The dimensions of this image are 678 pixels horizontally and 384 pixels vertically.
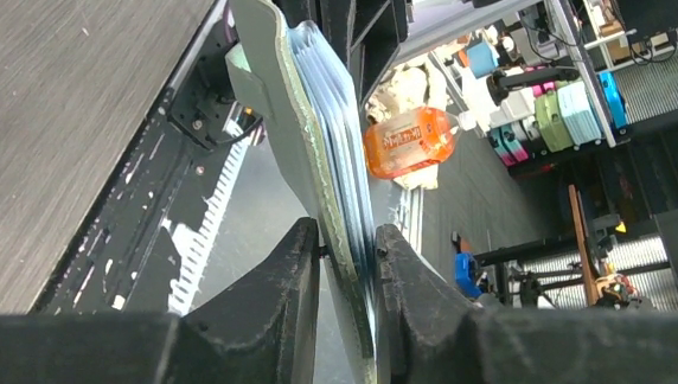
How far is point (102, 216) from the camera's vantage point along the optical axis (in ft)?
1.574

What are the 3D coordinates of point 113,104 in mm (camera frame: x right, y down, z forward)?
(-230, -89, 521)

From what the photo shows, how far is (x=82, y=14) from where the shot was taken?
520 mm

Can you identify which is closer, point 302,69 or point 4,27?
point 302,69

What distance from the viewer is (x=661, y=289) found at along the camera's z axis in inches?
144.50

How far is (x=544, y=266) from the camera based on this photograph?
13.071 ft

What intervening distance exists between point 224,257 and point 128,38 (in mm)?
267

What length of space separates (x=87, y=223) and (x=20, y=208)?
58 millimetres

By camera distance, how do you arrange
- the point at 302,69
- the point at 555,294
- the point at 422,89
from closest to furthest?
the point at 302,69, the point at 422,89, the point at 555,294

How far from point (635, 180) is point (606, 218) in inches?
72.16

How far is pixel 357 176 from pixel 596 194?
5.792 meters

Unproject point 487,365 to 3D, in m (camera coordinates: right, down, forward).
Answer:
(0.009, 0.011, 0.032)

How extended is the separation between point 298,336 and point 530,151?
5.504 m

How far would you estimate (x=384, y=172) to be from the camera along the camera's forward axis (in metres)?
0.931

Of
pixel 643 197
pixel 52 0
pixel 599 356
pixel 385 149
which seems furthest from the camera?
pixel 643 197

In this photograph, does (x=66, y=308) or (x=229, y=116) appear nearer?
(x=66, y=308)

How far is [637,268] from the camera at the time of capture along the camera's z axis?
12.449 ft

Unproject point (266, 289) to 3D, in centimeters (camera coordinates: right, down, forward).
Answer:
(-1.2, 1.7, 9.0)

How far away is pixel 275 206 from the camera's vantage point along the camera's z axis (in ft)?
2.263

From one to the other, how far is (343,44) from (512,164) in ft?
18.036

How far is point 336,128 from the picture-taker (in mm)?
120

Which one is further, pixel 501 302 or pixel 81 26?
pixel 501 302

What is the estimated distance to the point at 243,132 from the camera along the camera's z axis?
0.675m
